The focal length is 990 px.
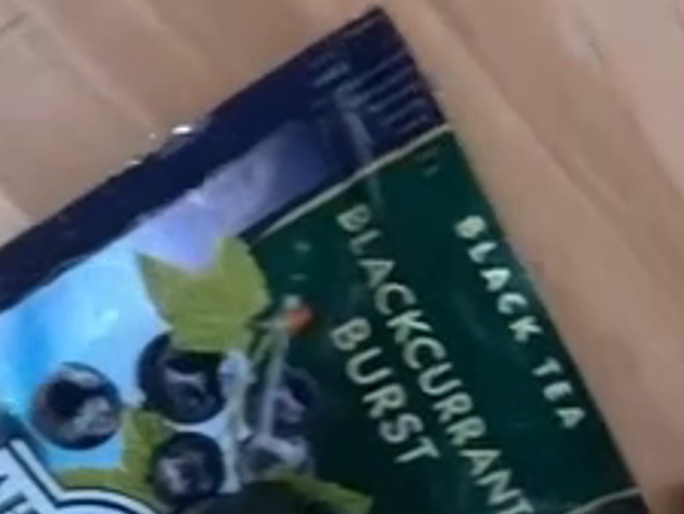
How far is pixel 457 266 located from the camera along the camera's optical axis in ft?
0.336

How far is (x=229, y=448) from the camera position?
0.107 metres

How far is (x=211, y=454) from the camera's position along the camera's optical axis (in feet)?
0.352

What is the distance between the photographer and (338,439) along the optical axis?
0.107 metres

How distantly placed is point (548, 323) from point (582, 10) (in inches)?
1.25

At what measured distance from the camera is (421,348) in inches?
4.10

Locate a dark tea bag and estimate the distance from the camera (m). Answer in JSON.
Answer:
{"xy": [250, 393], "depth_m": 0.106}

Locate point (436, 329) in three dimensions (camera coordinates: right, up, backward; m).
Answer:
(0.010, -0.008, -0.104)

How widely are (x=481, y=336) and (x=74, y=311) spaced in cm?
4.3

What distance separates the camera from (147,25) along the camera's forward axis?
101 mm

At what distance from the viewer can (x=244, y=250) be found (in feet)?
0.337

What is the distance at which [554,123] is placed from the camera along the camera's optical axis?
0.326ft

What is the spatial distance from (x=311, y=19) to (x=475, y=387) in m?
0.041

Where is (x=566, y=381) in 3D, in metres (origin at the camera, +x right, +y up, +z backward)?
(0.025, -0.014, -0.105)
